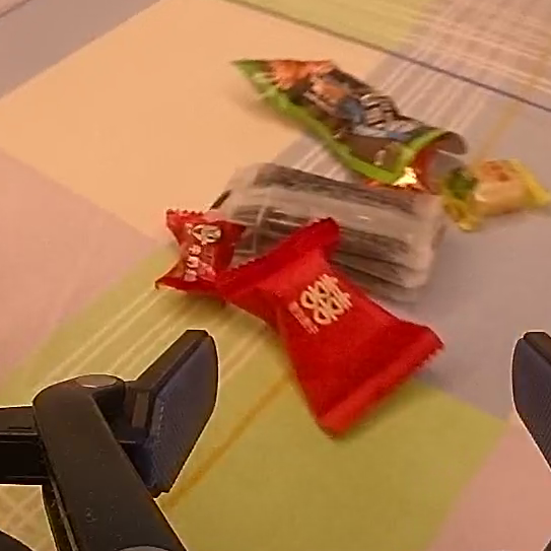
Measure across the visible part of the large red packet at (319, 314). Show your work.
Real size: about 6.3 cm
Edge pixels: (264, 252), (390, 394)
Size in the image = sqrt((390 - 264)^2 + (394 - 252)^2) = 190 px
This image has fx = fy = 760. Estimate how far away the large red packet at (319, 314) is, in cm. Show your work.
Distance = focal length * real size / size in the image = 760 * 6.3 / 190 = 25.2 cm
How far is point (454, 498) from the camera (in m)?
0.22
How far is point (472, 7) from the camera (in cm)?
44.5
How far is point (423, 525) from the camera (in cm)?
20.9
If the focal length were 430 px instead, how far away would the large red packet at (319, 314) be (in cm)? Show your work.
Distance = focal length * real size / size in the image = 430 * 6.3 / 190 = 14.3 cm
